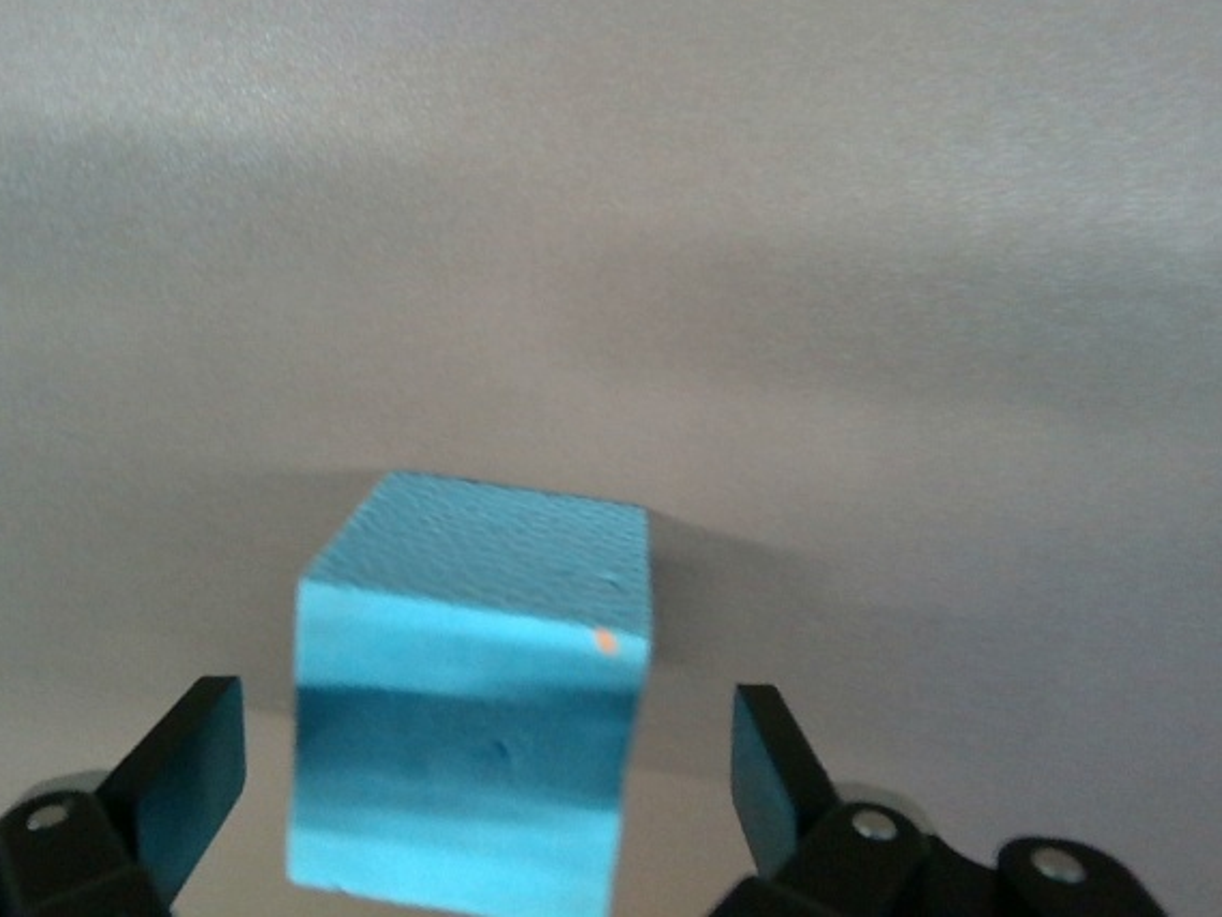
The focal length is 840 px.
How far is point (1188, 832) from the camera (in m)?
0.196
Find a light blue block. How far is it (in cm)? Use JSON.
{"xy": [475, 636], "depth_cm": 13.5}
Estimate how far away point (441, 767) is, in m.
0.140
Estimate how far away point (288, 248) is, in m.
0.180
